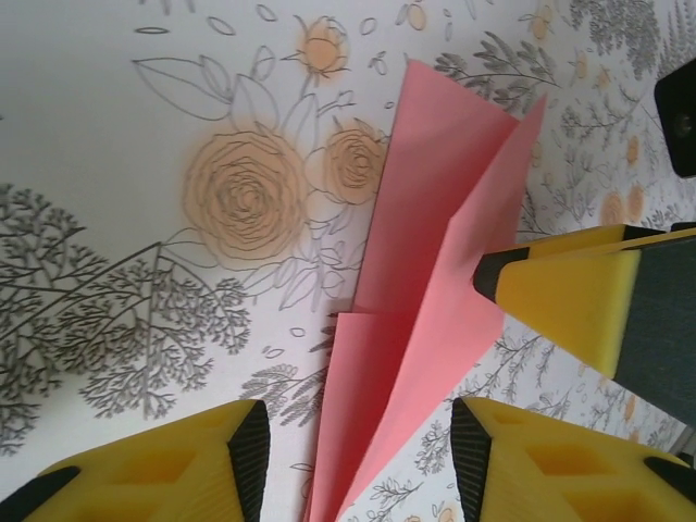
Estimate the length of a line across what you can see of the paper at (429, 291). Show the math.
Real size ≈ 16.4 cm
Edges: (380, 470), (482, 99)
Apparent size = √((482 − 380)² + (470 − 99)²) = 385 px
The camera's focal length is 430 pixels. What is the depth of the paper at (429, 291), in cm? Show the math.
Depth = focal length × real size / apparent size = 430 × 16.4 / 385 = 18.3 cm
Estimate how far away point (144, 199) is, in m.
0.11
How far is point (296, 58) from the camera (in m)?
0.13
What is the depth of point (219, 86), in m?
0.12
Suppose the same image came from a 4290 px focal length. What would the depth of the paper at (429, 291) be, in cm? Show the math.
Depth = focal length × real size / apparent size = 4290 × 16.4 / 385 = 182.7 cm
